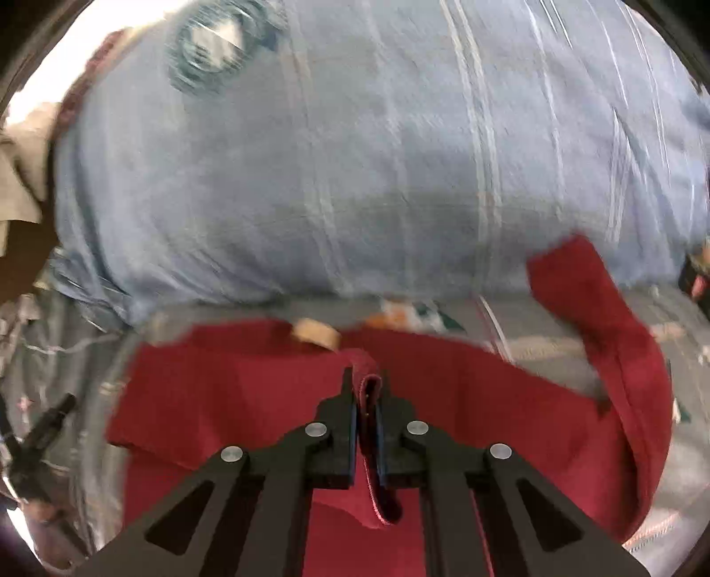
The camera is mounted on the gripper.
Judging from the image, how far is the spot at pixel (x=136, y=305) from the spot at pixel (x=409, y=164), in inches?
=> Around 19 in
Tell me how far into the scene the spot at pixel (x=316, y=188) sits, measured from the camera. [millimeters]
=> Around 239 mm
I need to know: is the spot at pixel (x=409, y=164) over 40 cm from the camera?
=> No
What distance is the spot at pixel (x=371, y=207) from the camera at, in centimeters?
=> Around 24 cm
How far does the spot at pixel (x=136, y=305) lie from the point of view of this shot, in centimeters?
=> Around 37 cm
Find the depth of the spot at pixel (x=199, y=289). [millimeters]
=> Around 327 mm
